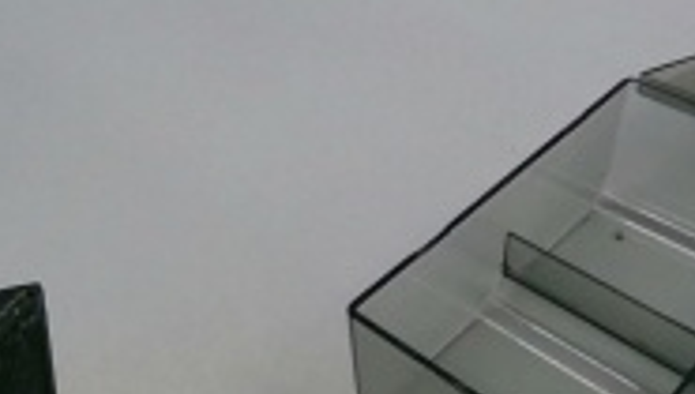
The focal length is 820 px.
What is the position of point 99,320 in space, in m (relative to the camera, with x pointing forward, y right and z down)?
(0.237, -0.072, 0.037)

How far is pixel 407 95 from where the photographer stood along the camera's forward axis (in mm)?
317

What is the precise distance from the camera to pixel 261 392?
0.214m

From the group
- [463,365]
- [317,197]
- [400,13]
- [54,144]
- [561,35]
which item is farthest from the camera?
[400,13]

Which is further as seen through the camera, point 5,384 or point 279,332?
point 279,332

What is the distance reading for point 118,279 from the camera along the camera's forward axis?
24.9 cm

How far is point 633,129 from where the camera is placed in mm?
244

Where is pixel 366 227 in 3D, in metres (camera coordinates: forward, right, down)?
(0.261, 0.006, 0.010)

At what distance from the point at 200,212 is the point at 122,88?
0.289ft

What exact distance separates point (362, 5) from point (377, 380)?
229 millimetres

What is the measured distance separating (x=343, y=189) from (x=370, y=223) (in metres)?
0.019

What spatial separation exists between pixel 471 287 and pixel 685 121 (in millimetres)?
81

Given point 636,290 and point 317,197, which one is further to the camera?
point 317,197

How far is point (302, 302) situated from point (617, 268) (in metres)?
0.094

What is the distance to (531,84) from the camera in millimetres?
318

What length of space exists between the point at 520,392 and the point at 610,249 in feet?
0.205

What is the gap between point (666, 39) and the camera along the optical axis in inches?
13.32

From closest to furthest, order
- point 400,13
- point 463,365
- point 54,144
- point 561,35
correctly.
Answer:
point 463,365 < point 54,144 < point 561,35 < point 400,13

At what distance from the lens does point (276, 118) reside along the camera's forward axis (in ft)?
1.017

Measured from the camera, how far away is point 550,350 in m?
0.217

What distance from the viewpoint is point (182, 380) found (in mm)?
219

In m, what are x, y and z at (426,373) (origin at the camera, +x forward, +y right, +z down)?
(0.164, 0.016, 0.036)

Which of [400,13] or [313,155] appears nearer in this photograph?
[313,155]
